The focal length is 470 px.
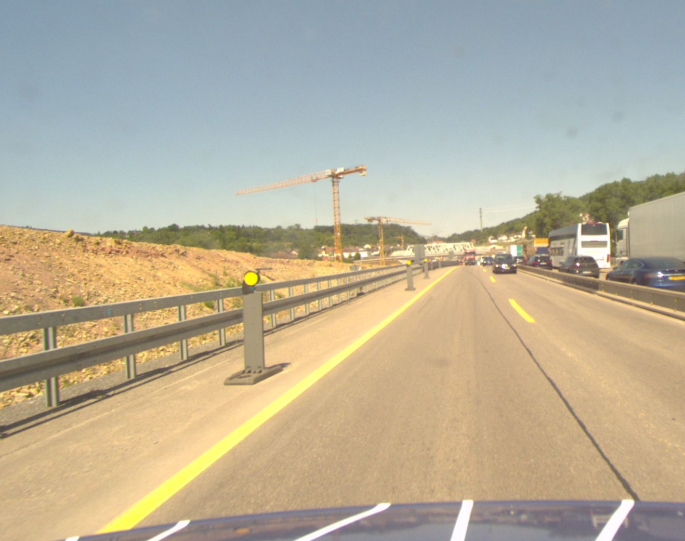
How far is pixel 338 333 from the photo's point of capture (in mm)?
11668

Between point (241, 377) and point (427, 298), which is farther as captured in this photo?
point (427, 298)

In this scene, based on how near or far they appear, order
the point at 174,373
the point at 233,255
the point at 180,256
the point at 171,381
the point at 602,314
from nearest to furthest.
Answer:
the point at 171,381, the point at 174,373, the point at 602,314, the point at 180,256, the point at 233,255

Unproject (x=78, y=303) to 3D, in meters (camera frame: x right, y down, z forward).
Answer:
(-6.95, 0.92, 15.73)

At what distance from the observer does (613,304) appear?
13483 millimetres

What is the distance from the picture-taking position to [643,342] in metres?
7.61

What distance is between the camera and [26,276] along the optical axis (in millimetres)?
15769

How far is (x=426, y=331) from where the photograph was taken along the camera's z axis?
1086 centimetres

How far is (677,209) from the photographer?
16462 millimetres

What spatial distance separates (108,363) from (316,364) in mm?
2803

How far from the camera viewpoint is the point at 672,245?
17.2 meters

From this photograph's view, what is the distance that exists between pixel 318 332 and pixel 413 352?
13.2ft

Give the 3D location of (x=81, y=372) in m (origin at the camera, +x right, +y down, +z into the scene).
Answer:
(-2.93, 1.22, 6.71)

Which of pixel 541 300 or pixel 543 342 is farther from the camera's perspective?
pixel 541 300

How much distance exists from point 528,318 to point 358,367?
6.00m

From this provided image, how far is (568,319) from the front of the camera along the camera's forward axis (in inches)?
433

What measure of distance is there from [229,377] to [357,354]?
2.13 m

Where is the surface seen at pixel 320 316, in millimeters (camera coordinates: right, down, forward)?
(-471, 1471, 15770)

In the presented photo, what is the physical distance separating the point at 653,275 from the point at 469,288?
437 inches

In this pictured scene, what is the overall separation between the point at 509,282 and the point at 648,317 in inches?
604

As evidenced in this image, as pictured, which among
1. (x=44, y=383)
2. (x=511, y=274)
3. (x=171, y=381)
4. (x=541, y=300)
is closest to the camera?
(x=44, y=383)

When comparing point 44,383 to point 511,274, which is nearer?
point 44,383

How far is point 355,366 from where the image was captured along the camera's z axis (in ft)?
25.9
